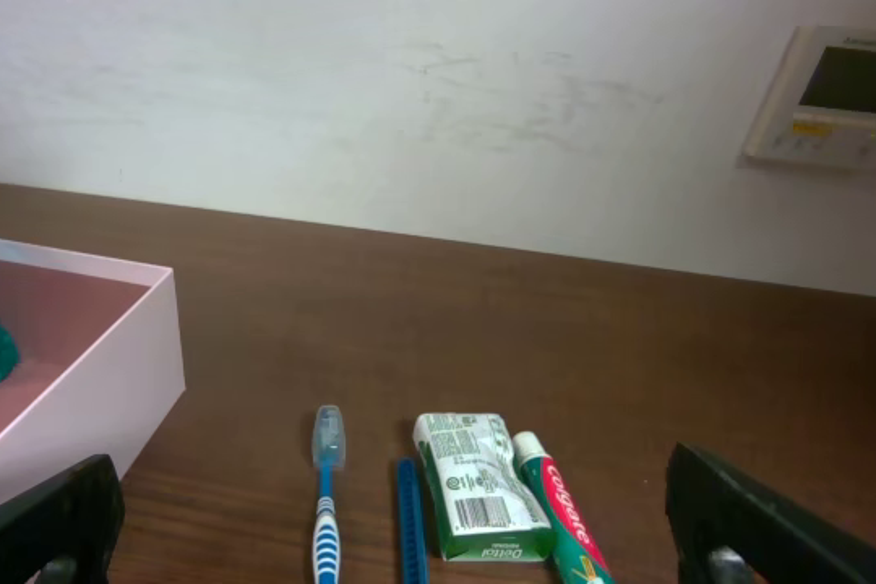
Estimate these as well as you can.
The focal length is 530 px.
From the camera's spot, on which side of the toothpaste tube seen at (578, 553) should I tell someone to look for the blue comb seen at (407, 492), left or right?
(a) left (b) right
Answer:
a
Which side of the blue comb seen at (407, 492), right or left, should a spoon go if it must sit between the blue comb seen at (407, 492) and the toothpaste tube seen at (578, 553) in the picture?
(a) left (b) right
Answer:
b
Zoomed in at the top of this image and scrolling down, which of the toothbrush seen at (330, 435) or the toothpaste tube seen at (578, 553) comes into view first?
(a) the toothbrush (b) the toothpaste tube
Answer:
a
